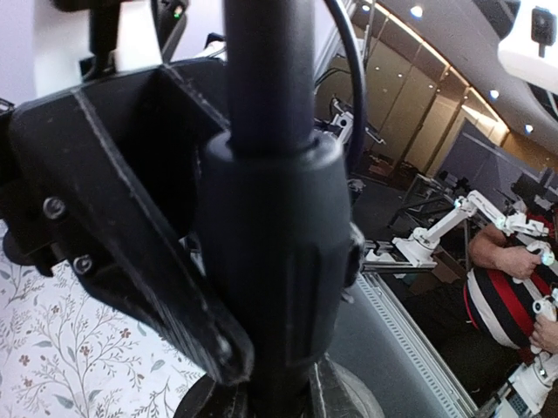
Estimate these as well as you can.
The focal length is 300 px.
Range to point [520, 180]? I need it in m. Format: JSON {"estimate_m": 2.454}
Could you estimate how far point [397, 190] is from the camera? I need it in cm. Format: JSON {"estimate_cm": 498.6}
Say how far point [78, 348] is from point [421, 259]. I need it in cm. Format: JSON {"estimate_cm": 103.9}
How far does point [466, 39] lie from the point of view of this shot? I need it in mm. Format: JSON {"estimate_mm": 2985}
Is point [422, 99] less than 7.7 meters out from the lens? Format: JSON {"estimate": true}
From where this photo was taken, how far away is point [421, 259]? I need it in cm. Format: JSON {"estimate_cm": 97.9}
